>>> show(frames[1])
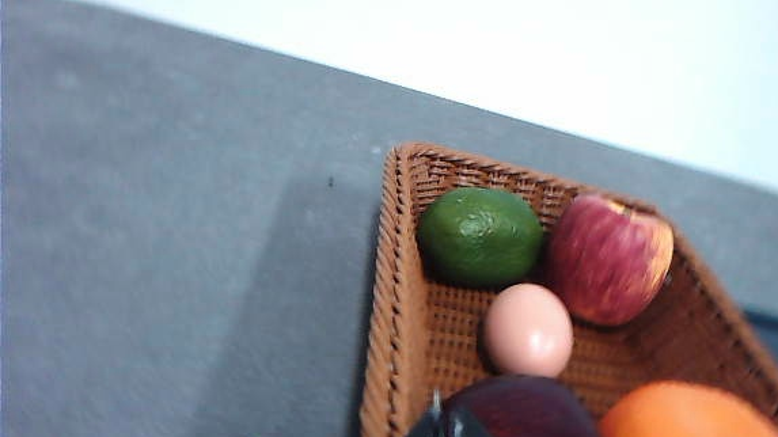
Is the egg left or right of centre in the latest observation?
Right.

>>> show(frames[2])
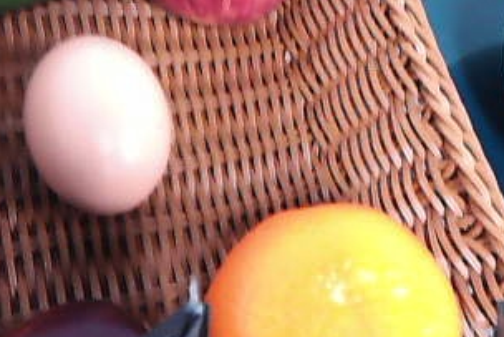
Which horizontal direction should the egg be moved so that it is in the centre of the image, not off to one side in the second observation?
Right.

